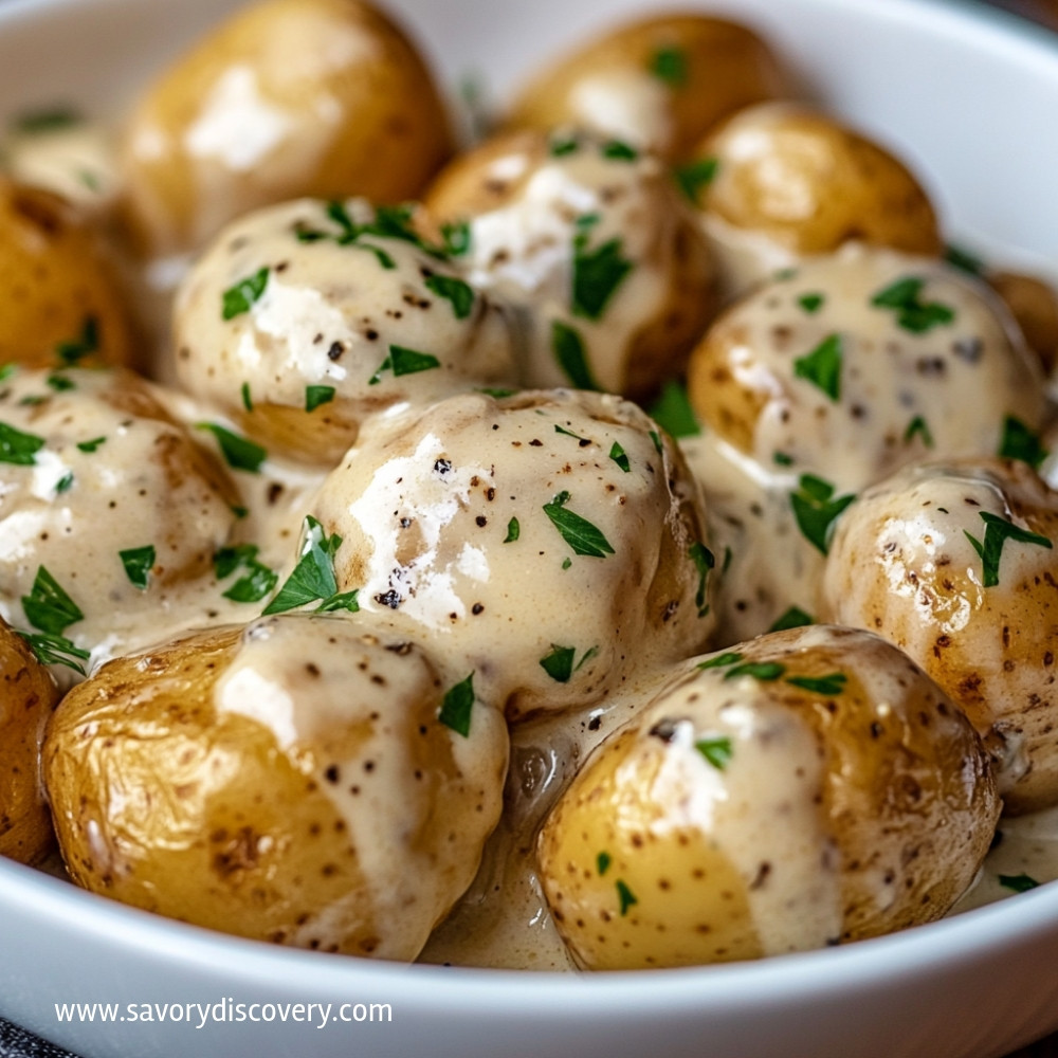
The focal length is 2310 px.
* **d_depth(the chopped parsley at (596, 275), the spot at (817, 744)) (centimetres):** 6.0
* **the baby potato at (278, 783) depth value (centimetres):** 23.4
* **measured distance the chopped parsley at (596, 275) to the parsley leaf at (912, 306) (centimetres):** 4.1
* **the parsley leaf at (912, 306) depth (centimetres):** 29.7
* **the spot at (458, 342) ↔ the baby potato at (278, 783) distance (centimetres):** 6.7
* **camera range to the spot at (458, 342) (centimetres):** 27.7
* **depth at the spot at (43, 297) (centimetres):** 30.7
